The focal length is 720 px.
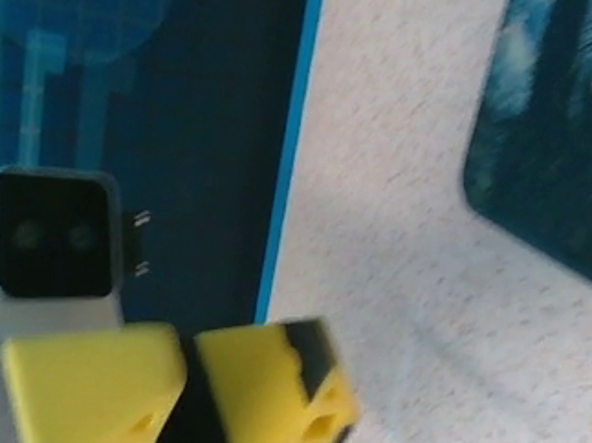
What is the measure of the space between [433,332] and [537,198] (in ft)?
0.66

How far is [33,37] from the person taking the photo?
26.32 inches

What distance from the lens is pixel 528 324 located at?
0.997 ft

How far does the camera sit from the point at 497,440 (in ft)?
1.02

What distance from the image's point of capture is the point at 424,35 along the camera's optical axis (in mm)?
444

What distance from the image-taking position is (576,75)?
7.19 inches

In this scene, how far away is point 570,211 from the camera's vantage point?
0.18m

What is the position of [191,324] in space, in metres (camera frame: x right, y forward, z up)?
(-0.111, 0.758, -0.111)

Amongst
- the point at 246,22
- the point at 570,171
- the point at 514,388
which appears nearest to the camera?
the point at 570,171

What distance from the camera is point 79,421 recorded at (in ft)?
0.48

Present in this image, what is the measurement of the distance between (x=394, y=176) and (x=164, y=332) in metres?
0.32

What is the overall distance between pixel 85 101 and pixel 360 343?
376 mm

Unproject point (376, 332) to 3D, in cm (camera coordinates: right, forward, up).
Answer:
(5.1, 44.9, -7.0)

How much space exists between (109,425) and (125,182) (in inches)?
23.07

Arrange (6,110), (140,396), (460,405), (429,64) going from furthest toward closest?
(6,110) > (429,64) > (460,405) > (140,396)

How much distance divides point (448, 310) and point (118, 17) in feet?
1.51

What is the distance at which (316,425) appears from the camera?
199 millimetres

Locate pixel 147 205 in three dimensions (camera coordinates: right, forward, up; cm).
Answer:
(-14.7, 72.3, 1.4)

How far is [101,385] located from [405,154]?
32.3cm

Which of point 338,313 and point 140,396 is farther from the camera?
point 338,313

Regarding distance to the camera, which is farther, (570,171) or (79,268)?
(79,268)

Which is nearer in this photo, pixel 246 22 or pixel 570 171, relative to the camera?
pixel 570 171

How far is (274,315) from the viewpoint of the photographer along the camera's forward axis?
2.202 ft
